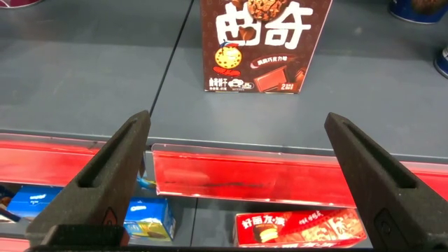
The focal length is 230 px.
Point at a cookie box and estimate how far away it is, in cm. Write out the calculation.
Position in the image: (262, 45)
Endpoints: (202, 46), (316, 46)
Span in the image = 316 - 202 = 114 px
True span ~ 8.8 cm
Distance = focal length * true span / span in the image = 230 * 8.8 / 114 = 17.8 cm
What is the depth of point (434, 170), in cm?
17.0
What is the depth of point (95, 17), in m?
0.30
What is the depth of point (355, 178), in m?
0.10
